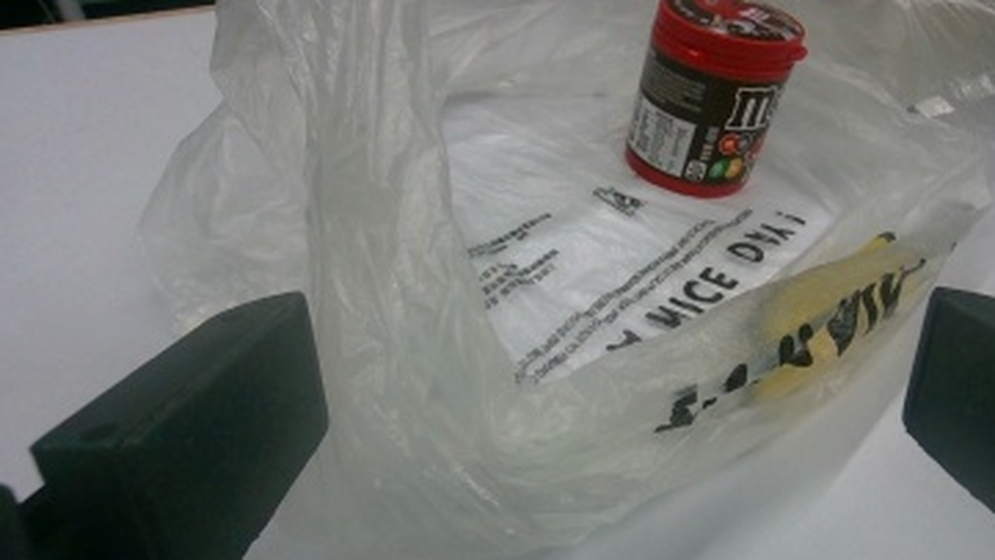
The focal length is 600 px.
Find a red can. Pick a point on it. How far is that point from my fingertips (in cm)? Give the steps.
Where the fingertips would meet: pixel (603, 305), depth ≈ 10.8 cm
Red can: pixel (709, 95), depth ≈ 25.2 cm
Forward = object depth - fingertip depth = 25.2 - 10.8 = 14.4 cm
Right of the fingertips ≈ 5.1 cm
Down from the fingertips ≈ -9.5 cm
Straight-line distance = √(forward² + right² + down²) = √(14.4² + 5.1² + (-9.5)²) = 18.0 cm
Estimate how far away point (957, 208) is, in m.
0.260
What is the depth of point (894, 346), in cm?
23.6
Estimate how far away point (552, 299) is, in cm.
22.1
